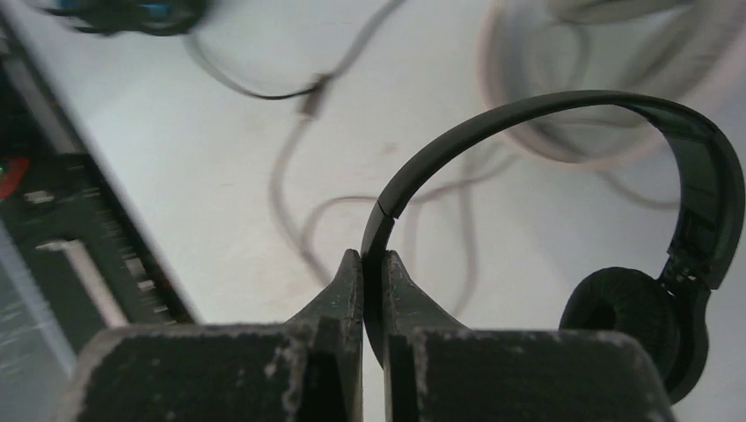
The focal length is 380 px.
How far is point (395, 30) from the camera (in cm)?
38.1
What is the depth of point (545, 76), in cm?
36.1
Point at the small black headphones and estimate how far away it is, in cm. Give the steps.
Pixel: (162, 18)
Edges: (60, 18), (201, 18)
Span in the image = 201 - 60 = 141 px
True span ≈ 14.5 cm
Depth = focal length · true span / span in the image = 380 · 14.5 / 141 = 39.1 cm
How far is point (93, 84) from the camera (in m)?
0.425
